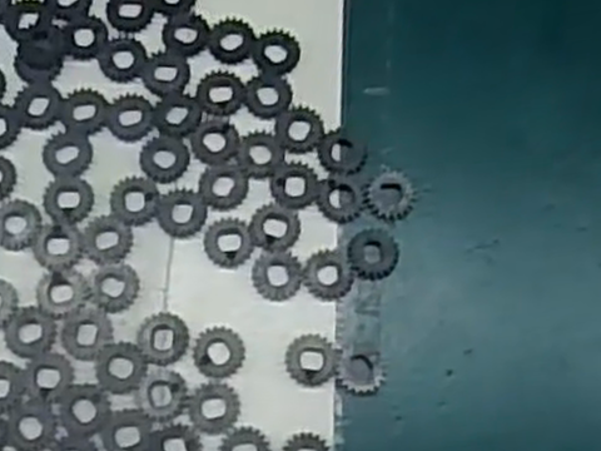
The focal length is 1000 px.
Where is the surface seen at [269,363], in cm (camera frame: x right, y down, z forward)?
(-0.6, 2.8, 20.6)

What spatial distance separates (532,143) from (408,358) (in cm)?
5.4

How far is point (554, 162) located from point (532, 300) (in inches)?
1.21

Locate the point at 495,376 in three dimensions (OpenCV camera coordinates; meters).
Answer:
(0.040, 0.031, 0.208)

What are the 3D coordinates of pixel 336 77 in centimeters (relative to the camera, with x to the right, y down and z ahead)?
(0.8, -3.3, 22.2)

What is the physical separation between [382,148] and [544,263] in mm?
42

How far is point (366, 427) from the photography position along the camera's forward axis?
205 millimetres

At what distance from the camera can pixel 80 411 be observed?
20.2 cm

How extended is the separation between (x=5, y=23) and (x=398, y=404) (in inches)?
4.70

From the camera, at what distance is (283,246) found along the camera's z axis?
0.211 metres

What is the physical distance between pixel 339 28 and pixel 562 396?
9.3 centimetres

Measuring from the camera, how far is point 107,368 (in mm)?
205

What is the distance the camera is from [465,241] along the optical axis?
0.215 m

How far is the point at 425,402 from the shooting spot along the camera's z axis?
20.7 centimetres

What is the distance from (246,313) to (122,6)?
2.94 inches

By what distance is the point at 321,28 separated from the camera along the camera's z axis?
224 mm

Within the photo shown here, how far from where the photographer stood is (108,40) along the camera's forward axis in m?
0.221

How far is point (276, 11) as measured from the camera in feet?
0.737
